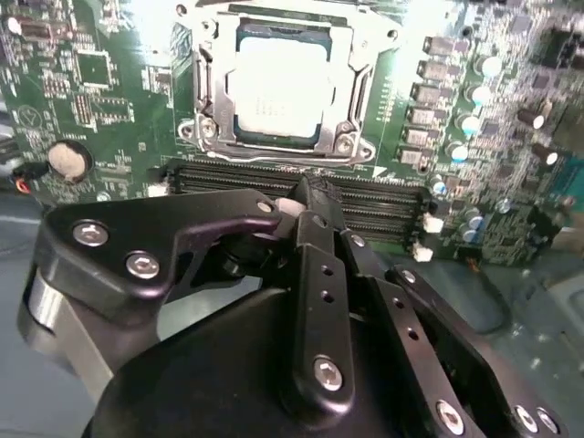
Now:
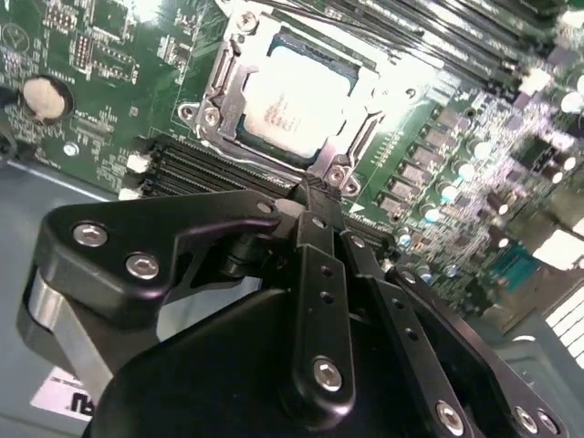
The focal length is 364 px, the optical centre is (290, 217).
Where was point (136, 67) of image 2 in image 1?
[130, 106]
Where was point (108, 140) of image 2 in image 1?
[130, 180]
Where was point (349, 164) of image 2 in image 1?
[354, 129]
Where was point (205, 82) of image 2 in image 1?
[192, 97]
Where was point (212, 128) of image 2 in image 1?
[212, 138]
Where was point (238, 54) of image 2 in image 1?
[210, 60]
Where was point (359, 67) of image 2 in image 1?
[329, 28]
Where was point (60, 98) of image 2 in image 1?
[78, 155]
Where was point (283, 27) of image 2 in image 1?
[242, 19]
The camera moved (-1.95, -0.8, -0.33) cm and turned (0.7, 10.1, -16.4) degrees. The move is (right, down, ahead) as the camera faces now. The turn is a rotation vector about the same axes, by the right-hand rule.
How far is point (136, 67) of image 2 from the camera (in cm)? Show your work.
Same point in image 1: (130, 106)
Lens distortion: small
Without the rotation = (130, 106) rotated by (-0.7, -10.1, 16.4) degrees = (91, 47)
Shift in x = 91 − 136 = -45 px
Pixels from centre = 91 − 290 = -199 px
Depth = (focal length × move right − pixels from centre × move ahead) / shift = (364 × (-1.95) − (-199) × (-0.33)) / (-45) = (-709.8 − 65.67) / (-45) = -775.47 / (-45) = 17.2 cm
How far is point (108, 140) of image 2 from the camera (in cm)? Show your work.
Same point in image 1: (130, 180)
Lens distortion: small
Without the rotation = (130, 180) rotated by (-0.7, -10.1, 16.4) degrees = (66, 124)
Shift in x = 66 − 108 = -42 px
Pixels from centre = 66 − 290 = -224 px
Depth = (focal length × move right − pixels from centre × move ahead) / shift = (364 × (-1.95) − (-224) × (-0.33)) / (-42) = (-709.8 − 73.92) / (-42) = -783.72 / (-42) = 18.7 cm
